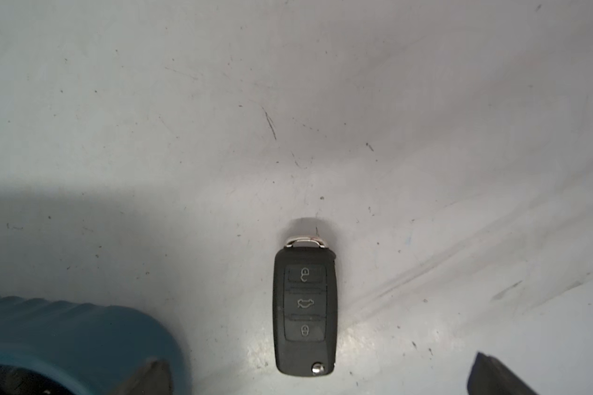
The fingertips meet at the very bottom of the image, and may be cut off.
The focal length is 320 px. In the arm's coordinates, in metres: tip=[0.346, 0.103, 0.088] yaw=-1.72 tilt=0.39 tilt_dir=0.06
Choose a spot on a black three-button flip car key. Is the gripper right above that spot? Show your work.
Black three-button flip car key: at (305, 313)
Where the gripper would land: (333, 297)
Offset right in the picture ≈ -0.013 m
Offset up in the picture ≈ -0.008 m
Picture right, in the arm's axes = (cos(yaw), sin(yaw)) = (cos(-1.72), sin(-1.72)) = (-0.149, -0.989)
Picture up, in the arm's axes = (-sin(yaw), cos(yaw)) = (0.989, -0.149)
Move = offset right × picture right + offset up × picture up = -0.013 × (-0.149, -0.989) + (-0.008) × (0.989, -0.149) = (-0.006, 0.014) m
Target = tip + move = (0.346, 0.103) + (-0.006, 0.014) = (0.340, 0.117) m
Distance to move = √((-0.006)² + 0.014²) = 0.015 m
Lined up (within 0.02 m)? 0.015 < 0.02, so yes
